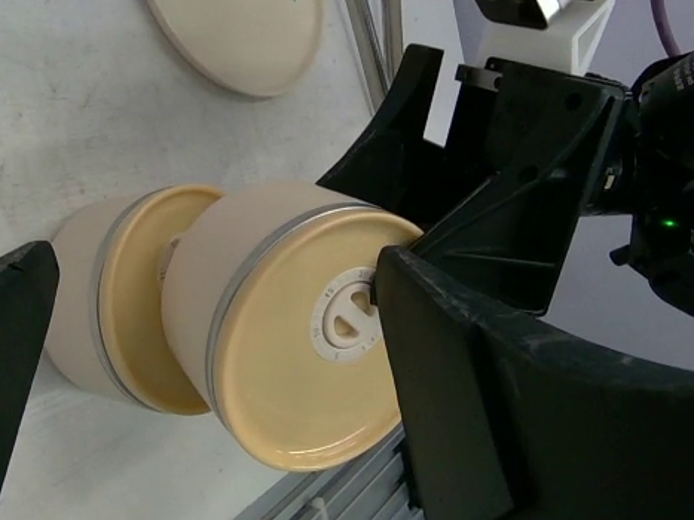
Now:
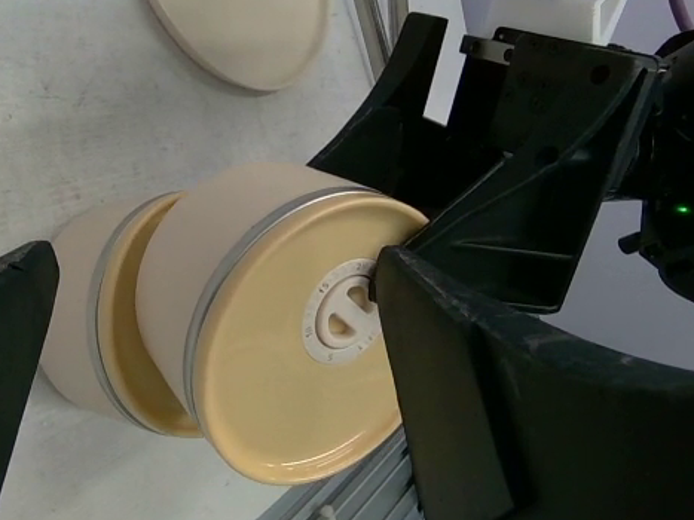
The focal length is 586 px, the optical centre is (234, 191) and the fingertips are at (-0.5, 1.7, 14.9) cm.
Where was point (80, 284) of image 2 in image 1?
[82, 276]
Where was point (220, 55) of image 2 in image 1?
[219, 63]
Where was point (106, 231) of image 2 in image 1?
[106, 223]
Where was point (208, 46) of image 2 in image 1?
[207, 54]
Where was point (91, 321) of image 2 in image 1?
[93, 309]
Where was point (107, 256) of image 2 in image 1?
[107, 247]
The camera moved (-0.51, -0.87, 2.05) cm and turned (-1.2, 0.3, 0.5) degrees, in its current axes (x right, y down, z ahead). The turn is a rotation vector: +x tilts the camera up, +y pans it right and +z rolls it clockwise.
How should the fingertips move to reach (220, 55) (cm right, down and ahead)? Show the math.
Same point in image 1: (219, 63)
Lens distortion: small
Without the rotation = (219, 63) rotated by (1.2, -0.3, -0.5) degrees = (215, 50)
Parallax in x = 215 − 220 = -5 px, too small to triangulate
Depth by eye ≈ 39.5 cm
Right of the camera = (x − centre x) × depth ÷ focal length = (220 − 234) × 39.5 ÷ 586 = -0.9 cm
Down from the camera = (y − centre y) × depth ÷ focal length = (55 − 191) × 39.5 ÷ 586 = -9.2 cm
From the fingertips = (right, down, depth) − fingertips = (-0.9, -9.2, 39.5) − (-0.5, 1.7, 14.9) = (-0.4, -10.9, 24.6) cm
Between the fingers? no
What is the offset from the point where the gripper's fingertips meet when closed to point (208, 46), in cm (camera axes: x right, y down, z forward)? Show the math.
Same point in image 1: (207, 54)
Lens distortion: small
Without the rotation = (207, 54) rotated by (1.2, -0.3, -0.5) degrees = (203, 41)
Parallax in x = 203 − 208 = -5 px, too small to triangulate
Depth by eye ≈ 38.7 cm
Right of the camera = (x − centre x) × depth ÷ focal length = (208 − 234) × 38.7 ÷ 586 = -1.7 cm
Down from the camera = (y − centre y) × depth ÷ focal length = (46 − 191) × 38.7 ÷ 586 = -9.6 cm
From the fingertips = (right, down, depth) − fingertips = (-1.7, -9.6, 38.7) − (-0.5, 1.7, 14.9) = (-1.2, -11.3, 23.8) cm
Between the fingers? no
